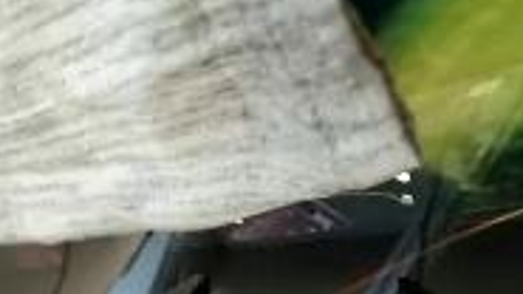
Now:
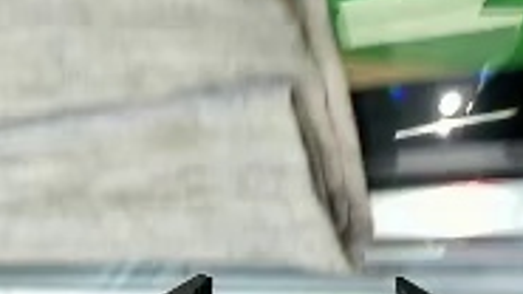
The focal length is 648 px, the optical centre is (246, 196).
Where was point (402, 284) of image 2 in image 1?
on the gripper
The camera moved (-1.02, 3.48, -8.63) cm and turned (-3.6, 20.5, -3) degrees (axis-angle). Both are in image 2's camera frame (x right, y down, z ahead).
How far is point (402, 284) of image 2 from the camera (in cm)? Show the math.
In image 1: it moves with the camera, so can't triangulate
Depth by eye ≈ 15.9 cm
